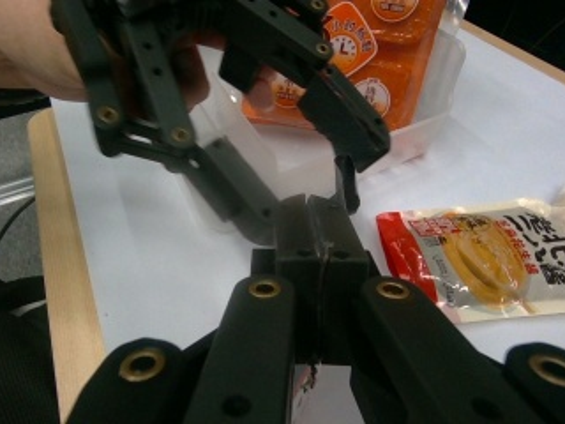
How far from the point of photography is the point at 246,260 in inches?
11.04

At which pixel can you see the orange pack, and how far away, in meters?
(387, 53), 0.309 meters

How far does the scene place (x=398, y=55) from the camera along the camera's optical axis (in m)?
0.310

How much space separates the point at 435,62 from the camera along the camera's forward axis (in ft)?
1.030

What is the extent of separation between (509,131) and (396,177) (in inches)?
5.14

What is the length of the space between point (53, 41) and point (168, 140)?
0.241 feet

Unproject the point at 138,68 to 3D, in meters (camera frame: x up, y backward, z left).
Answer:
(0.047, -0.124, 0.047)

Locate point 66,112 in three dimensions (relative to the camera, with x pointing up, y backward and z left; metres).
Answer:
(0.108, -0.402, 0.233)

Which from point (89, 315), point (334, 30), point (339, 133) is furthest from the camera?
point (334, 30)

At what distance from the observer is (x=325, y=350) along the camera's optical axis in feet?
0.269

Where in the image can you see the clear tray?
(424, 113)

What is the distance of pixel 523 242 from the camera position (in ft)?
0.881

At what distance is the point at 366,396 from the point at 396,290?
0.021m

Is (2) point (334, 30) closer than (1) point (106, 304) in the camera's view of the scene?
No

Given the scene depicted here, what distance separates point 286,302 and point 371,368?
0.021 meters

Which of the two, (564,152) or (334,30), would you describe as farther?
(564,152)

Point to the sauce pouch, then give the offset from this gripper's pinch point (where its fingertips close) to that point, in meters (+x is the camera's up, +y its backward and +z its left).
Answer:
(504, 257), offset (-0.023, -0.146, -0.142)

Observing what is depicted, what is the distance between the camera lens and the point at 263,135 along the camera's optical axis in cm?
37.0

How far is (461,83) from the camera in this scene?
1.386ft

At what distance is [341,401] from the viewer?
0.220 meters
